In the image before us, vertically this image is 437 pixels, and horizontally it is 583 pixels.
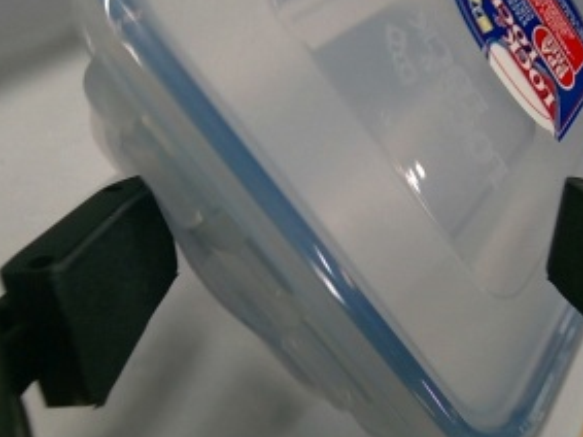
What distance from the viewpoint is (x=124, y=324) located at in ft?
0.277

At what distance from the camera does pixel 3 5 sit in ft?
0.546

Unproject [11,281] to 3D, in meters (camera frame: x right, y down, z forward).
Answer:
(-0.040, 0.009, 0.068)

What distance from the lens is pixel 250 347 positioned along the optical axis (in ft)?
0.462

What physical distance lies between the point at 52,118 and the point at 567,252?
15.6 cm

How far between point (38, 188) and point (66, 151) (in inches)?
0.60

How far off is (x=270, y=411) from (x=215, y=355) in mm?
23

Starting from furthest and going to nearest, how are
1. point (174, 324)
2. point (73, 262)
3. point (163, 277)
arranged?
point (174, 324) → point (163, 277) → point (73, 262)

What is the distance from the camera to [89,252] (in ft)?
0.246

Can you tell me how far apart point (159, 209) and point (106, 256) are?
17 mm

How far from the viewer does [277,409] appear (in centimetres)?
13.5

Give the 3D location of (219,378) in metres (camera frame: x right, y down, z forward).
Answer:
(-0.021, 0.047, 0.135)

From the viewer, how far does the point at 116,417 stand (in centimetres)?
12.5

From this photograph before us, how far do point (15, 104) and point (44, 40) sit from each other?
0.029 m

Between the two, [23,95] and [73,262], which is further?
[23,95]

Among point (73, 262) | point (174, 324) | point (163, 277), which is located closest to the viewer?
point (73, 262)

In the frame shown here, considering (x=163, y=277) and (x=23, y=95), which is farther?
(x=23, y=95)

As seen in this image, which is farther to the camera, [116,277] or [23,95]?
[23,95]

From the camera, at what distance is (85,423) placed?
12.2 centimetres

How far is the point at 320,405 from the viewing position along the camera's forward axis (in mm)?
139

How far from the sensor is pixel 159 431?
4.95 inches

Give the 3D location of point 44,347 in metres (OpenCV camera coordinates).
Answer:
(-0.038, 0.020, 0.072)

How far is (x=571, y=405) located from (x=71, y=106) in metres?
0.211
